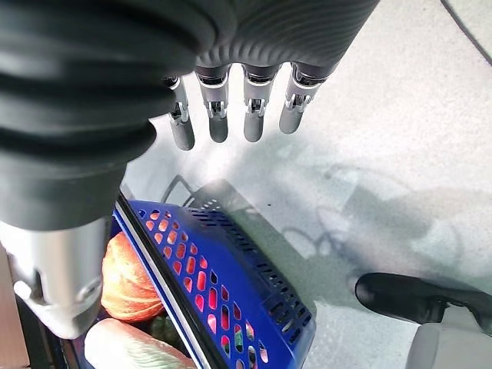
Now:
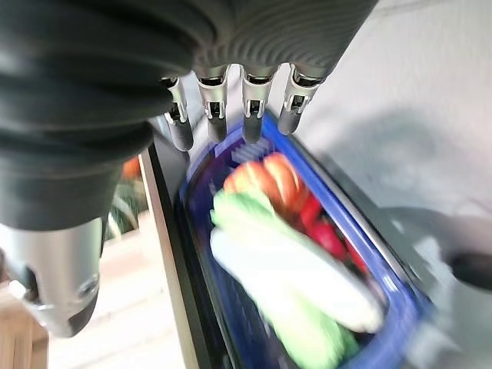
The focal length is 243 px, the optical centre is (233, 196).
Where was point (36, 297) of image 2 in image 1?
on the gripper
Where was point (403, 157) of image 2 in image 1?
[295, 174]
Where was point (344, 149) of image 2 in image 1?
[241, 172]
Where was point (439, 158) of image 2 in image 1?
[326, 172]
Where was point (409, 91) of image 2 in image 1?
hidden
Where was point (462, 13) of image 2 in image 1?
hidden
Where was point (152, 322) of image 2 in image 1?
out of view
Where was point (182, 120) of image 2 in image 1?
on the gripper
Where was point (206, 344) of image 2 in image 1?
out of view
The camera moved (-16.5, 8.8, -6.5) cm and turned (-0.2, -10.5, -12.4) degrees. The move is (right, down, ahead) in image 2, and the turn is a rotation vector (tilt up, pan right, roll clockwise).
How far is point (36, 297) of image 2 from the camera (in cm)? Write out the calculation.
In image 1: it moves with the camera, so can't triangulate
Depth by eye: about 6.3 cm
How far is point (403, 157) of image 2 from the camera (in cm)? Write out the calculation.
In image 1: (295, 174)
Lens distortion: small
Without the rotation = (295, 174) rotated by (0.2, 10.5, 12.4) degrees = (349, 191)
Disparity in x = 349 - 403 = -54 px
Pixels from centre = 349 - 233 = 116 px
Depth = (focal length * move right - pixels from centre * move ahead) / disparity = (243 * (-16.5) - 116 * (-6.5)) / (-54) = (-4009.5 - (-754)) / (-54) = -3255.5 / (-54) = 60.3 cm
